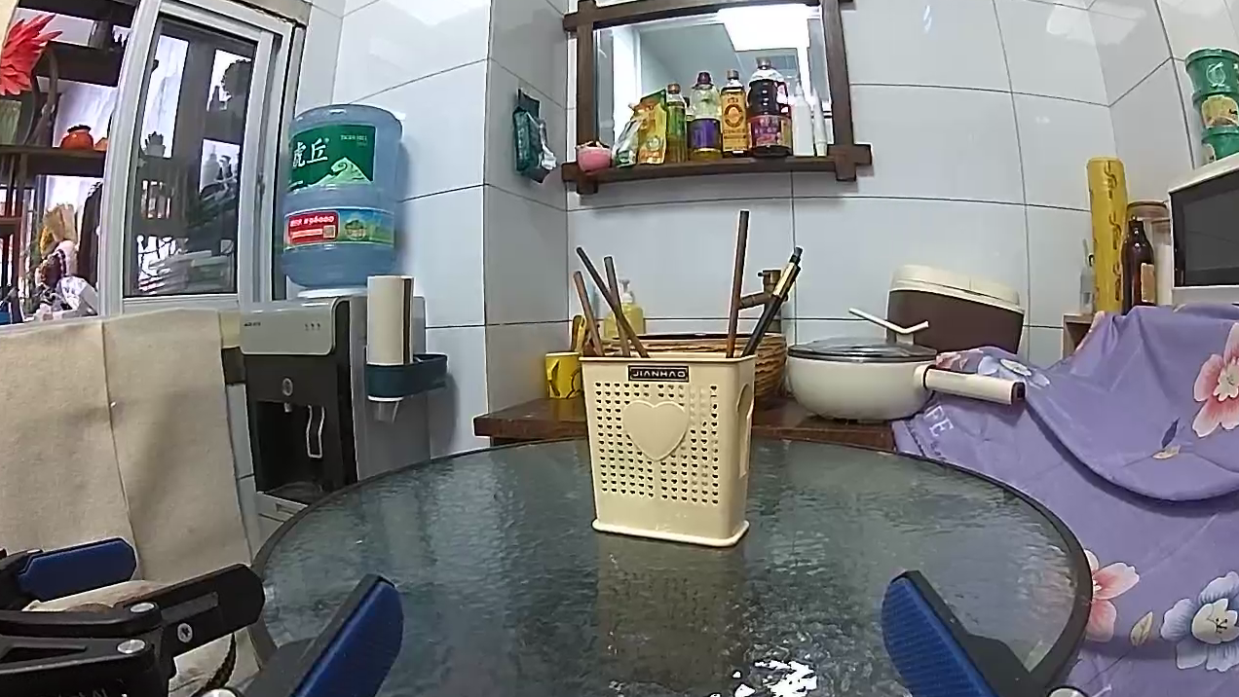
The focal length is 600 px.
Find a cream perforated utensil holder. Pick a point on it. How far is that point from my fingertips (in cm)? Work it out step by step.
Where the fingertips would meet: pixel (644, 569), depth ≈ 12.9 cm
Cream perforated utensil holder: pixel (666, 442), depth ≈ 49.3 cm
Ahead = object depth - fingertip depth = 49.3 - 12.9 = 36.4 cm
Right of the fingertips ≈ 2.1 cm
Down from the fingertips ≈ -0.5 cm
Distance = √(ahead² + right² + down²) = √(36.4² + 2.1² + (-0.5)²) = 36.5 cm
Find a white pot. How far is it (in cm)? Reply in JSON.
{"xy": [854, 378], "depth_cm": 95.6}
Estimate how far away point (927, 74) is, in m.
1.21
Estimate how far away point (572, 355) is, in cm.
143.7
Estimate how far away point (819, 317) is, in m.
1.39
